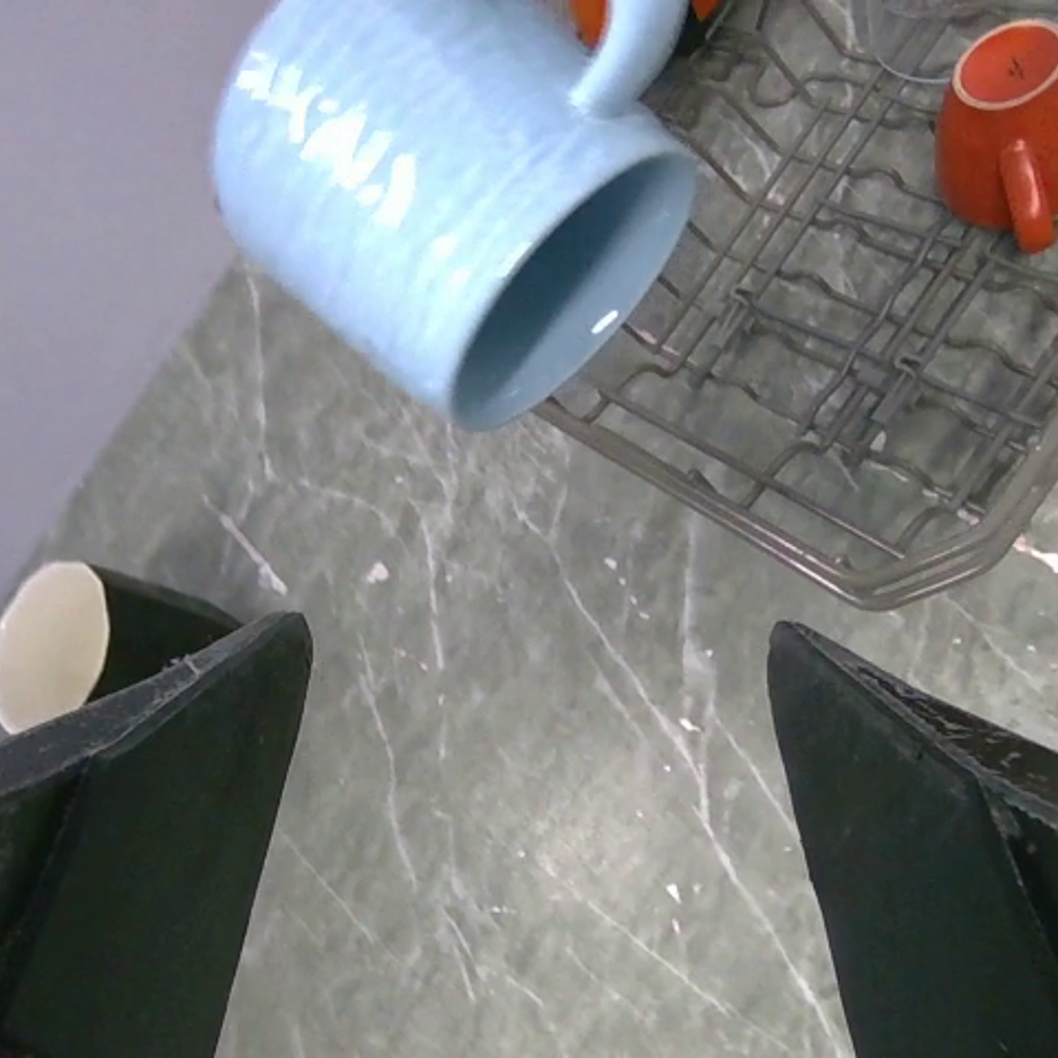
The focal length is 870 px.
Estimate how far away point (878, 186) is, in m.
0.396
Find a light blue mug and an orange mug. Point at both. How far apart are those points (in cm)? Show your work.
Light blue mug: at (455, 181), depth ~ 18.6 cm
Orange mug: at (1023, 137), depth ~ 31.1 cm
Offset in the image plane ~ 20.6 cm
Depth offset = 31.1 - 18.6 = 12.5 cm
Total distance = sqrt(offset in the image plane**2 + depth offset**2) = sqrt(20.6**2 + 12.5**2) = 24.1 cm
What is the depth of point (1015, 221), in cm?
32.8
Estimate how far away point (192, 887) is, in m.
0.107
